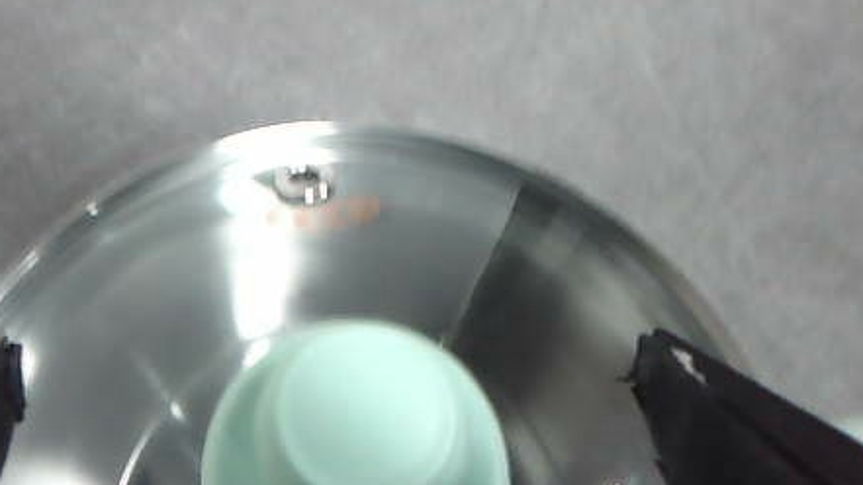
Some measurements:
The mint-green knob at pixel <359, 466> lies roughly 1.5 cm from the fingertips.
